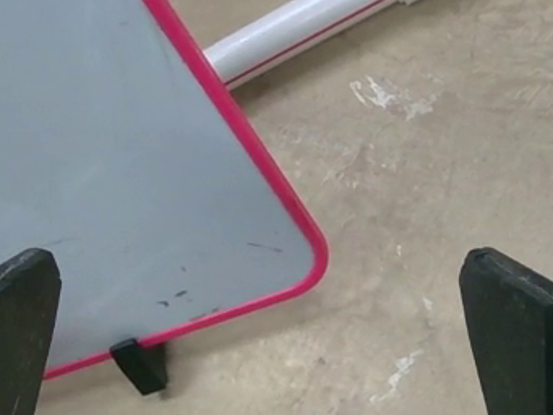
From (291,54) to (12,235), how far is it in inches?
6.54

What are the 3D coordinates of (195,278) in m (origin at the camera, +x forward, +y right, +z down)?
(0.293, -0.034, 0.029)

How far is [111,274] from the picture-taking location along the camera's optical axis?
0.292 meters

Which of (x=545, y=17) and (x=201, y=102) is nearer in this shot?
(x=201, y=102)

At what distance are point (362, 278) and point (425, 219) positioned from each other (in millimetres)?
38

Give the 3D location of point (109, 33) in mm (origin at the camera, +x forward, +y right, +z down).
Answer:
(216, -52, -54)

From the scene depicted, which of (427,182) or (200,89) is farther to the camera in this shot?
(427,182)

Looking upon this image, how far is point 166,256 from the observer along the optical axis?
285mm

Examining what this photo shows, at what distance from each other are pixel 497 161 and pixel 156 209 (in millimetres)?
151

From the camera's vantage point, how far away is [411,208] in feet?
1.051

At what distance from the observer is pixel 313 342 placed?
1.041ft

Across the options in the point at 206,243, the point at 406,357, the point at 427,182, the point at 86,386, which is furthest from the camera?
the point at 86,386

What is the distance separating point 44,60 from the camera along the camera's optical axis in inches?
8.76

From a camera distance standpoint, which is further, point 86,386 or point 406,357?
point 86,386

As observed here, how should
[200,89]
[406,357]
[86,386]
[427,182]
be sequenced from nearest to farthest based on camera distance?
[200,89] < [406,357] < [427,182] < [86,386]

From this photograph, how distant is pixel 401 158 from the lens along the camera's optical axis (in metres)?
0.330

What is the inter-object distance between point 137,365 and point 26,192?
10.3cm

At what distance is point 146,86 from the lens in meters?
0.229

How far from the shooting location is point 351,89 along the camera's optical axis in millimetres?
353

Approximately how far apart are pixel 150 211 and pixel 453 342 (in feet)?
0.444

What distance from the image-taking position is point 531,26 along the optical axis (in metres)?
0.326

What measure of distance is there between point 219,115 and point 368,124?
0.406 feet

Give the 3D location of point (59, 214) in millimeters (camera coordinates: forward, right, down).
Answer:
(269, -83, 3)
